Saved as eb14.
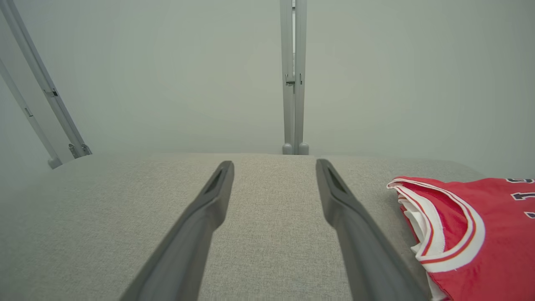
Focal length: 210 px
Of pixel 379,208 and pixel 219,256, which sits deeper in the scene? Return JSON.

{"answer": "pixel 379,208"}

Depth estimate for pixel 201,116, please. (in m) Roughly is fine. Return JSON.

{"answer_m": 0.70}

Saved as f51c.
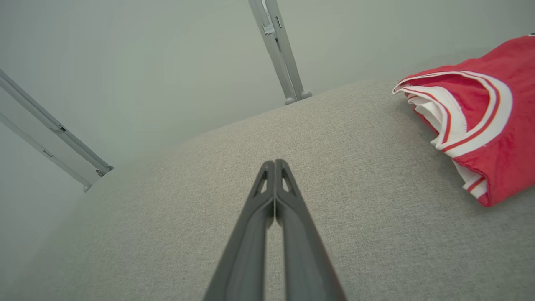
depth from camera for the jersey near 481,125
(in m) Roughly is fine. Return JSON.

{"answer_m": 0.18}

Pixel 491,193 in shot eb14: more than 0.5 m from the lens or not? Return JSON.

{"answer": false}

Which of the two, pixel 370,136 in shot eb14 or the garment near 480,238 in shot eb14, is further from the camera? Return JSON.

{"answer": "pixel 370,136 in shot eb14"}

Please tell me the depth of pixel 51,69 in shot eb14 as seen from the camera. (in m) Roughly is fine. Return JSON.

{"answer_m": 0.66}

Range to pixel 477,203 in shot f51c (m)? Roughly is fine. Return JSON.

{"answer_m": 0.18}

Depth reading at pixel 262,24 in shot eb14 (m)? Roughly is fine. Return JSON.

{"answer_m": 0.54}

